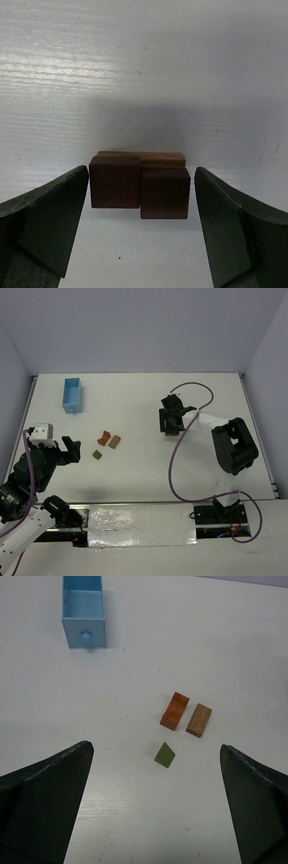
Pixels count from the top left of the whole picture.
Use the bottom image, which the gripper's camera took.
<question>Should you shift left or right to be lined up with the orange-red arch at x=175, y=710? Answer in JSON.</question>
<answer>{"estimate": "right"}</answer>
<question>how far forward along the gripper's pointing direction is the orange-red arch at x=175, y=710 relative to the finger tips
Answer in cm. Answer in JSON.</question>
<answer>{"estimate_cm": 20.8}</answer>
